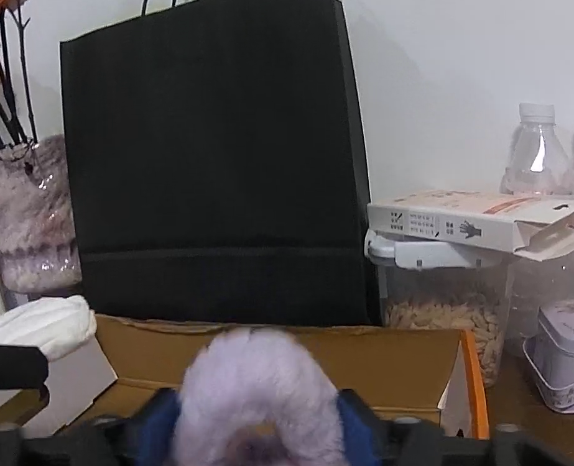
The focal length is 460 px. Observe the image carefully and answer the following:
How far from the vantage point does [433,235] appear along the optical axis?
1.024ft

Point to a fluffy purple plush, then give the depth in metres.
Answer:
(249, 376), 0.112 metres

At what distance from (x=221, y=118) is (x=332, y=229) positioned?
11.3 cm

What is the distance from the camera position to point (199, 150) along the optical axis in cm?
34.1

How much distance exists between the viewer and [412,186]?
1.371ft

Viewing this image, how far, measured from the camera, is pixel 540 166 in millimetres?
355

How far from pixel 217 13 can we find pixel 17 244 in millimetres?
278

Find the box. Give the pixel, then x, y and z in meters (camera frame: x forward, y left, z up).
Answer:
(391, 364), at (0.315, -0.076, -0.092)

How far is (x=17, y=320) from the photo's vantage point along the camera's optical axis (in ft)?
0.652

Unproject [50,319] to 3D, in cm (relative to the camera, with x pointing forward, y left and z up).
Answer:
(20.0, 11.4, -4.0)

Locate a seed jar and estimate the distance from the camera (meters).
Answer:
[443,312], 0.331 meters

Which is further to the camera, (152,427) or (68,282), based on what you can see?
(68,282)

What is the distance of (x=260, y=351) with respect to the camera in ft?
0.383

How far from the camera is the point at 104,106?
1.171 feet

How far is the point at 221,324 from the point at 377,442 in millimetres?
275

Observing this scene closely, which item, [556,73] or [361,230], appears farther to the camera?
[556,73]

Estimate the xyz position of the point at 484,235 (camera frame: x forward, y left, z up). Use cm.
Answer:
(27.9, -12.7, 0.1)

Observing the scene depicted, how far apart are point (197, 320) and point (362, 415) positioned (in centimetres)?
27.8

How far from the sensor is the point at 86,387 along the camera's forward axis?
361 mm

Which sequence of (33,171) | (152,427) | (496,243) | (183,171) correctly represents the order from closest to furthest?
(152,427)
(496,243)
(183,171)
(33,171)
